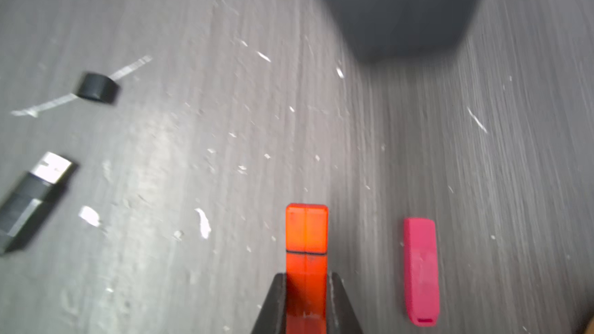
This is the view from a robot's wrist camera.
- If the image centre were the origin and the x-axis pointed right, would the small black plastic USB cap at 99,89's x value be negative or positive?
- Negative
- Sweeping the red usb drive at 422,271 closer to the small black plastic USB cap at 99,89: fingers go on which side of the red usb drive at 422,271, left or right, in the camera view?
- Right
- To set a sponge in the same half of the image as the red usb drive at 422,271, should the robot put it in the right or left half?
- Right
